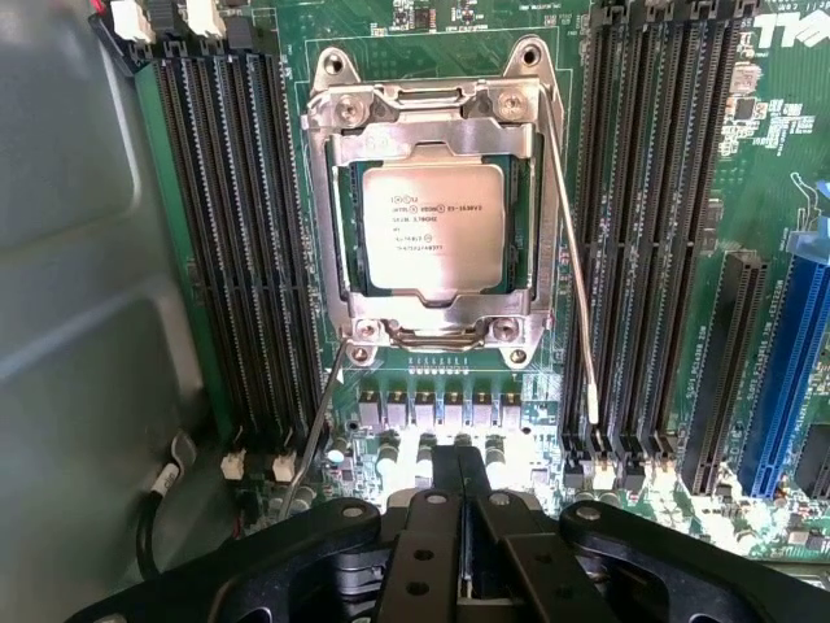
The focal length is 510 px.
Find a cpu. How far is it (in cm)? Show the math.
Pixel: (431, 231)
Endpoints: (363, 231), (505, 231)
Size in pixels = 505 - 363 = 142 px
Actual size: about 4.4 cm
Depth = focal length * actual size / size in pixels = 510 * 4.4 / 142 = 15.8 cm
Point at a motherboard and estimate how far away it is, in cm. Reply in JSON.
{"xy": [300, 26], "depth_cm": 14.6}
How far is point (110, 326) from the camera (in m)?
0.154
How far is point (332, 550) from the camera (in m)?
0.094
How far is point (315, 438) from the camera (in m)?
0.187
